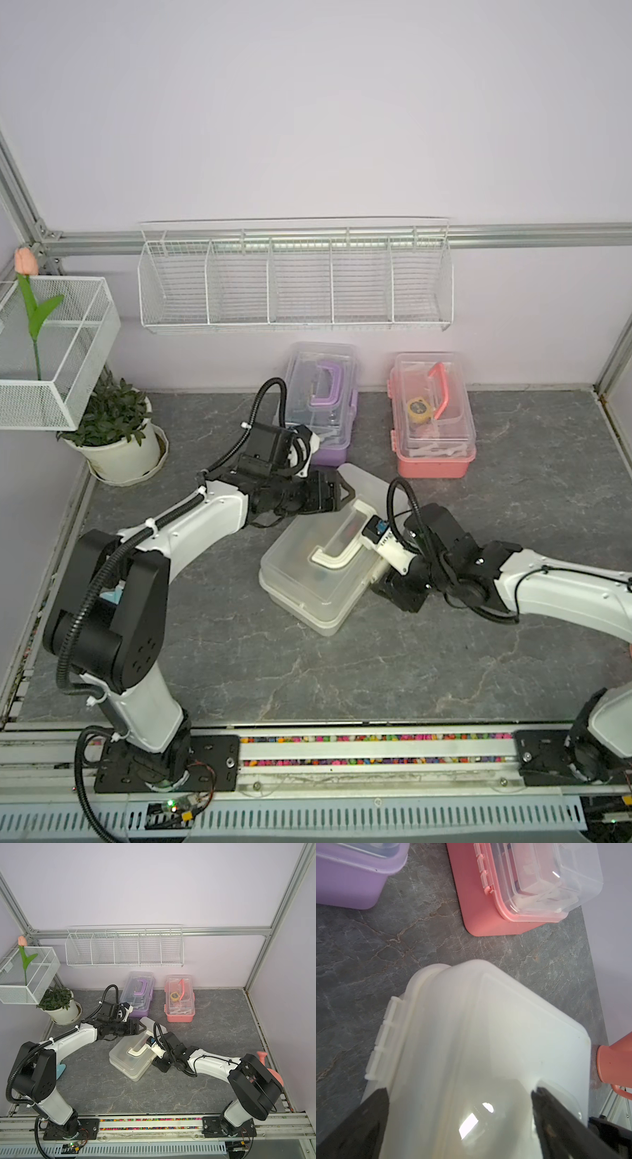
Would lining up on the pink toolbox at (x=516, y=898) mean heading right?
Yes
What move do the gripper fingers need, in their own frame, to reach the lid at (x=474, y=1034)?
Right: 0.9 cm / up: 3.4 cm / forward: 0.8 cm
Moving forward 10 cm along where it's aimed, does the hand stay short of the pink toolbox at (x=516, y=898)?
Yes
